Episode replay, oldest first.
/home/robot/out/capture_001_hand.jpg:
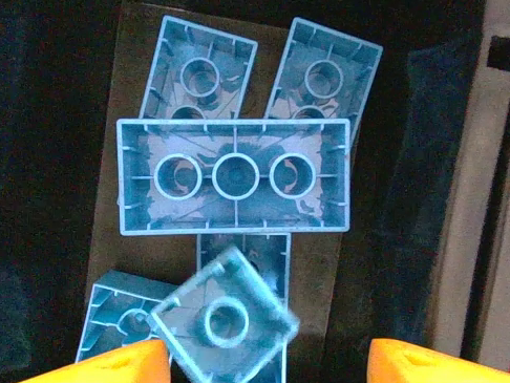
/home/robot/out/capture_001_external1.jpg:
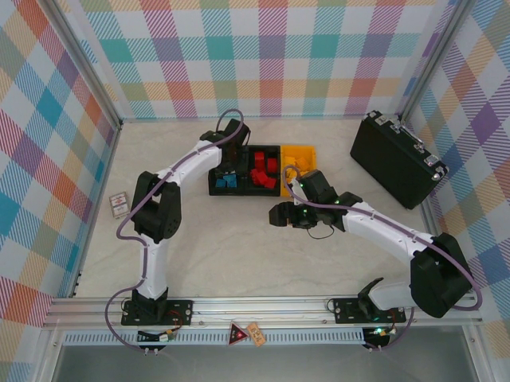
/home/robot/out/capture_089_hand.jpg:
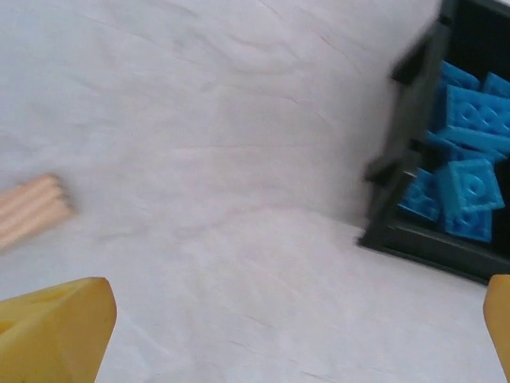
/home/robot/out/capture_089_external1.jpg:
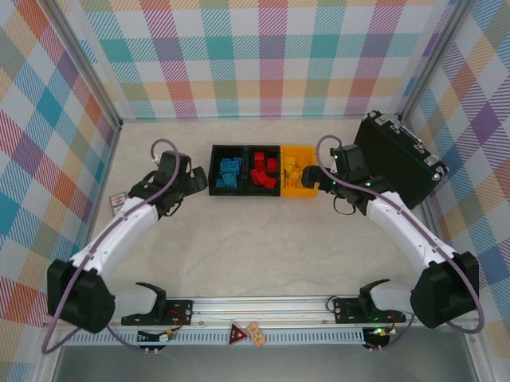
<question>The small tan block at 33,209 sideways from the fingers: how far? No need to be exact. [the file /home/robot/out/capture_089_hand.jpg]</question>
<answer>Taken left-right from the claw, the small tan block at 33,209 is located 16 centimeters to the left.</answer>
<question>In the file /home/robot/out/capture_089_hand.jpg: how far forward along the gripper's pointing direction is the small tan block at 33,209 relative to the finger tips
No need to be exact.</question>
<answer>Moving straight along its axis, the tool tip reaches the level of the small tan block at 33,209 after 12 centimeters.</answer>
